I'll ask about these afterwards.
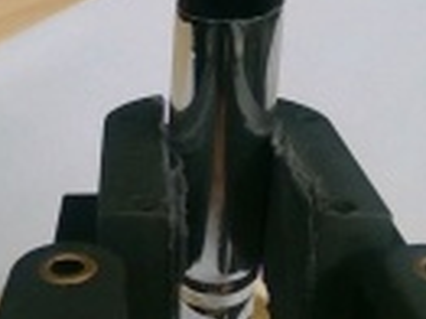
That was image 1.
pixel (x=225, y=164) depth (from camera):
9.1 cm
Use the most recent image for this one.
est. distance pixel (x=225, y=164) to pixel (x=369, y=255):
2.2 cm
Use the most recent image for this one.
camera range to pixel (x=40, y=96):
30.5 cm
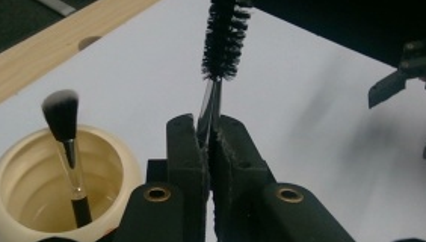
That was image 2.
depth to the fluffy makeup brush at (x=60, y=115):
20.7 cm
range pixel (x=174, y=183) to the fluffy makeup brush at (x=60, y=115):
15.8 cm
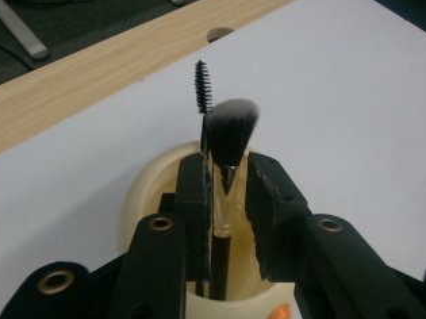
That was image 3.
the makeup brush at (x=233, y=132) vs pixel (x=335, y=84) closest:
the makeup brush at (x=233, y=132)
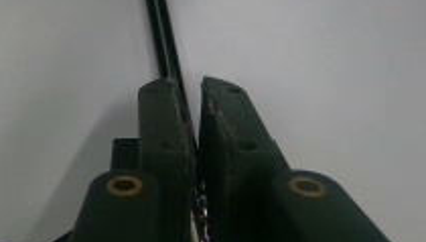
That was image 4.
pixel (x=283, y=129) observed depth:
11.9 cm
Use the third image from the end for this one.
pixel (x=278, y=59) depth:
50.4 cm
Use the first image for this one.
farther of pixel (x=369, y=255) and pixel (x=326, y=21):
pixel (x=326, y=21)
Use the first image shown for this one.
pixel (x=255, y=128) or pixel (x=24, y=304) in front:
pixel (x=24, y=304)
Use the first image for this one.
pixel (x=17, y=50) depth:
31.7 cm
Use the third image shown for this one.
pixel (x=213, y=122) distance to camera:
14.1 cm
